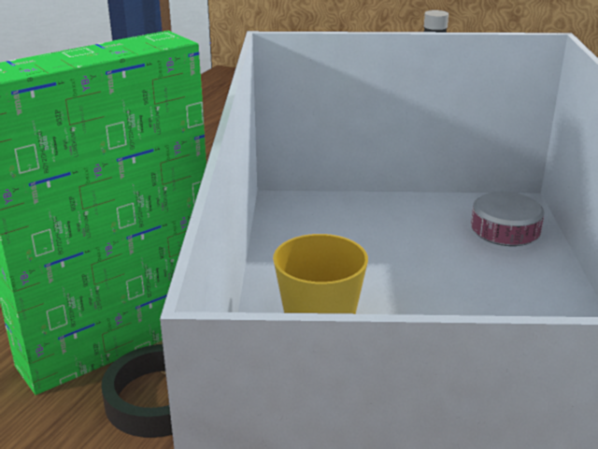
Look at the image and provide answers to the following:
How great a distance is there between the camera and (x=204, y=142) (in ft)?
2.34

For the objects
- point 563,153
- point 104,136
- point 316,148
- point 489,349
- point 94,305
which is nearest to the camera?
point 489,349

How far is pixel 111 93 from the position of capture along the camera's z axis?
63.6cm

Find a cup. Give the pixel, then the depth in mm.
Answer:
(320, 266), 791 mm

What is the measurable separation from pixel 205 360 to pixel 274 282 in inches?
16.24

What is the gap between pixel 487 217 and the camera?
3.042ft

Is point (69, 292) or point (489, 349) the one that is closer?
point (489, 349)

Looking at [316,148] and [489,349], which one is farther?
[316,148]

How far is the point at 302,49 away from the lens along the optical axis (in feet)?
3.17

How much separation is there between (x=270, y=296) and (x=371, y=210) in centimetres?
23.2

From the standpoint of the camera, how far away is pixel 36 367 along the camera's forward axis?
2.281ft

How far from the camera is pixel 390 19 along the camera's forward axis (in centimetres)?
136.4

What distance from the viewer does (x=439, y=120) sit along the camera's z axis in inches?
39.65

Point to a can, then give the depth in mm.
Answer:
(507, 218), 920 mm

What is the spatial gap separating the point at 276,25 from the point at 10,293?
3.072ft

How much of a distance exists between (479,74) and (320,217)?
0.27 meters

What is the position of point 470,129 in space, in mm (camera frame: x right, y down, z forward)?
(224, -124, 1012)

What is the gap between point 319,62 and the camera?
97.3 cm

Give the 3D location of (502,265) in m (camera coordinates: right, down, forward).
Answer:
(0.235, 0.047, 0.895)
